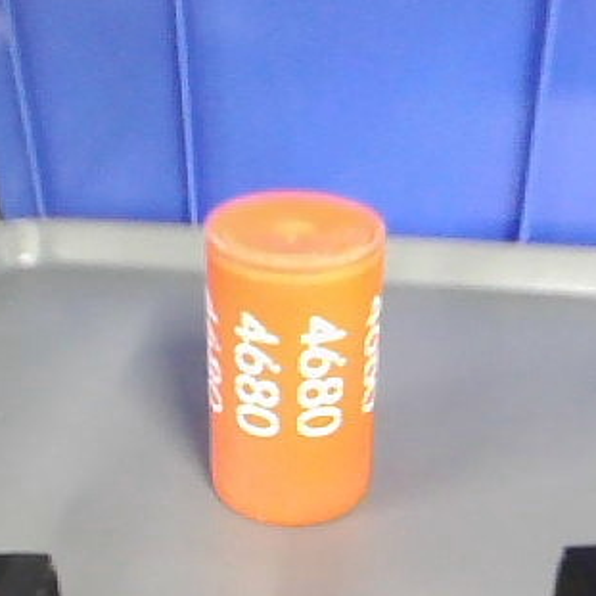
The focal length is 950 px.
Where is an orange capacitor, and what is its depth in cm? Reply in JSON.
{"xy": [294, 359], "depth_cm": 23.4}
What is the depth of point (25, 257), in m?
0.410
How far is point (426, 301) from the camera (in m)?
0.379
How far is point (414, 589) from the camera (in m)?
0.245
